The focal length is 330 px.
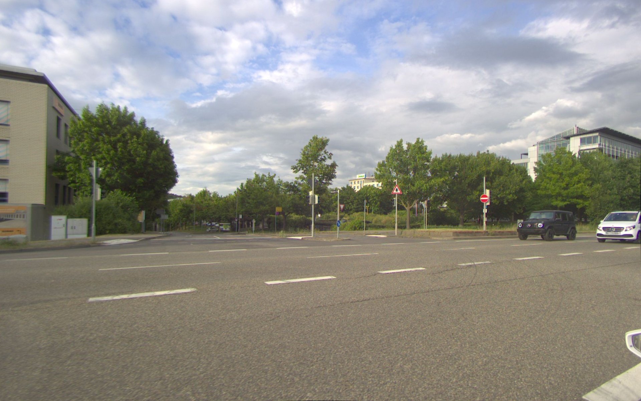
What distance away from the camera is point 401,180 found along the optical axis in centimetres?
3769

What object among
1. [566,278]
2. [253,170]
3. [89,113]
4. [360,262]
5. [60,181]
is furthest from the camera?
[253,170]

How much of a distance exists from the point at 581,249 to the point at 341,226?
3244 cm

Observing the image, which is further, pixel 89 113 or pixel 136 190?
pixel 136 190

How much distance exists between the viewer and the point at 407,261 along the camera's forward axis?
31.1 ft

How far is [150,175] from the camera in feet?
110

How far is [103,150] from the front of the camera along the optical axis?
30.3 metres

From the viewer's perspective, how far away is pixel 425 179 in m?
38.9

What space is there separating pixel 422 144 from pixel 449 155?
842 cm

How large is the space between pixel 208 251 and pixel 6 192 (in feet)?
122

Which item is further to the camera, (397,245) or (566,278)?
(397,245)

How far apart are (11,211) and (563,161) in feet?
223

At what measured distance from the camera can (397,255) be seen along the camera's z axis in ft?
35.6

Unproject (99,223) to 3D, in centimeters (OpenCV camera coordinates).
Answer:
(-1714, 153, 2520)

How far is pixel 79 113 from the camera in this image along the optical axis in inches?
1188

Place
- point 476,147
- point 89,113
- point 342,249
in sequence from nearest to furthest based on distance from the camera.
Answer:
point 342,249 → point 89,113 → point 476,147

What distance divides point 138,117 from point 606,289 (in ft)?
135

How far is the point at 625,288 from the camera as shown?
21.1 ft

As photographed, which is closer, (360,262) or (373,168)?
(360,262)

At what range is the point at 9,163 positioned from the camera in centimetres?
2996

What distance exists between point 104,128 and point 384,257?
106 feet

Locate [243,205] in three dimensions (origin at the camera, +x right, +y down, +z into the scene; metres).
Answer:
(-15.01, 0.42, 62.07)

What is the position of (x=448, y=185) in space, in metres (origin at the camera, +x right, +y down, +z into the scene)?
(16.05, -2.08, 41.97)
